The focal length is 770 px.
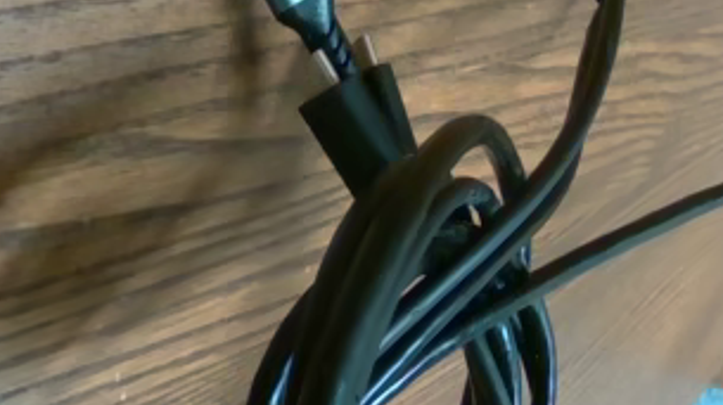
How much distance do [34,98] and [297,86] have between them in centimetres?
6.0

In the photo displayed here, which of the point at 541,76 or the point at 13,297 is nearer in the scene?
the point at 13,297

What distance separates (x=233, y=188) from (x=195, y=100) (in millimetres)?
23

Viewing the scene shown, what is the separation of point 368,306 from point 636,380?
517 millimetres

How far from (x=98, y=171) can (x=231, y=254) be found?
41 mm

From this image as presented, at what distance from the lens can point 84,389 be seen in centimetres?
14.1

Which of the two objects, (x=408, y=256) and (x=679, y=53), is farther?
(x=679, y=53)

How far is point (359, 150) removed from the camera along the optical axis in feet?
0.48

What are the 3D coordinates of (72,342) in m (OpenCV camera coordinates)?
(-0.052, 0.025, 0.135)

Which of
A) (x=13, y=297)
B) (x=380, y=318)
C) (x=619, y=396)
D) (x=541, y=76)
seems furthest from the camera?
(x=619, y=396)

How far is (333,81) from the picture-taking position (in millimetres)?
162

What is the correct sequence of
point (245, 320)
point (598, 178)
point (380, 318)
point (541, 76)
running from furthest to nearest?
point (598, 178) > point (541, 76) > point (245, 320) > point (380, 318)

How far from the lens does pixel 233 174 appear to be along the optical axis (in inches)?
6.07

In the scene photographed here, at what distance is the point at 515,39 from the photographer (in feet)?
0.76

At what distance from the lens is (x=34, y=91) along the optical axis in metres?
0.11

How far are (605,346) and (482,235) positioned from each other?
36.6 centimetres

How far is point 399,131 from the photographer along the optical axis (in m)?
0.15

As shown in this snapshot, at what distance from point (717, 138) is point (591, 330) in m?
0.16

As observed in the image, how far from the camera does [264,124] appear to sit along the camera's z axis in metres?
0.16

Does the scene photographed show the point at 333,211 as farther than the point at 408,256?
Yes

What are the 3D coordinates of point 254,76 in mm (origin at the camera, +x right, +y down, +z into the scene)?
(-21, -24, 150)

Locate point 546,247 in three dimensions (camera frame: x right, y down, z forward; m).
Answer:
(0.073, 0.018, 0.314)

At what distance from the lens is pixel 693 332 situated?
677 mm
